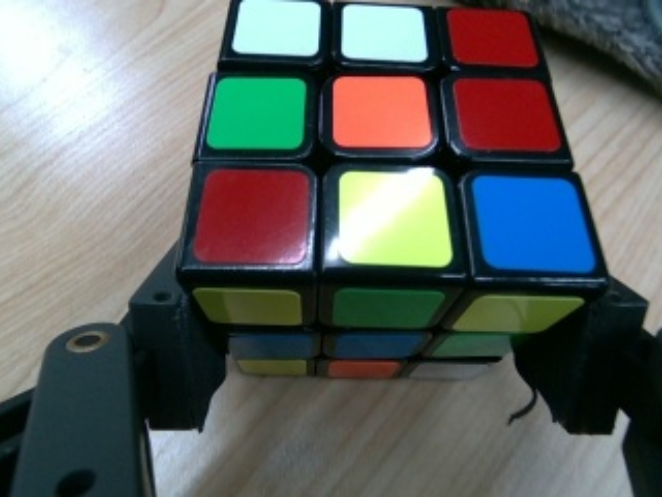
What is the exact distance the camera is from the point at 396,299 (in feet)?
0.20

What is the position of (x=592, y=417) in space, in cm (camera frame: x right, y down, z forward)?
(4.1, 2.7, 7.2)

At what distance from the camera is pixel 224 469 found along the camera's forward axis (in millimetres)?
96

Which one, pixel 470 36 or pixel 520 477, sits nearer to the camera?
pixel 470 36

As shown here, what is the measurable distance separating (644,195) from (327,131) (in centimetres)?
11.5

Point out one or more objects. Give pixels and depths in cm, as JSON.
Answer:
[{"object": "puzzle cube", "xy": [375, 177], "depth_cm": 6.1}]

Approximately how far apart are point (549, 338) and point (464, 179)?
0.03 metres

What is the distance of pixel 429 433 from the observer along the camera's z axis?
10.1cm

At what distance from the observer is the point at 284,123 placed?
0.07m

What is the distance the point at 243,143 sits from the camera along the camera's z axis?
2.52 inches

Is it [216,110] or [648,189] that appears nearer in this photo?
[216,110]

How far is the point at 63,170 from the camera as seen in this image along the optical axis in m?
0.13

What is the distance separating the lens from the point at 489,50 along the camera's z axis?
2.79 inches

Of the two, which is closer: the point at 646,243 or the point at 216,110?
the point at 216,110

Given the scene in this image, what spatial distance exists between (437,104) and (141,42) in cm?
13.7

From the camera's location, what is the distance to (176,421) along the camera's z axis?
0.234 ft

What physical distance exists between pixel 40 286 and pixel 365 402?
8.8 cm

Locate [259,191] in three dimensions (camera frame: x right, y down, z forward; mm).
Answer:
(-10, -8, 61)
